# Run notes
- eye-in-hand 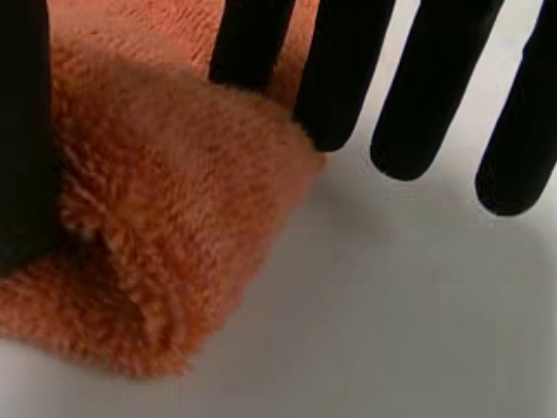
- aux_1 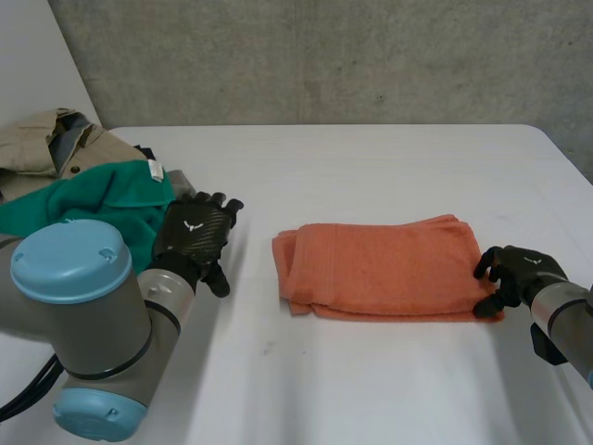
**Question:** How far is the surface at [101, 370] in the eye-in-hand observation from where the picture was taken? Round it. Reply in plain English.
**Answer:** Its depth is about 0.12 m.

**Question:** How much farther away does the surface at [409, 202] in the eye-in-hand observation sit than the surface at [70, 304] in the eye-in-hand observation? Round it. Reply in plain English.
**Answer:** Estimated 0.06 m.

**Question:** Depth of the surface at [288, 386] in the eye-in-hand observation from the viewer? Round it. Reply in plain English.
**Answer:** About 0.12 m.

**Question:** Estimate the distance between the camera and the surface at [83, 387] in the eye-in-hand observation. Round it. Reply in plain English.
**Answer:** I'd estimate 0.12 m.

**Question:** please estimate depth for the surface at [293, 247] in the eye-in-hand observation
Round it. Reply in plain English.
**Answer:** Depth: 0.15 m.

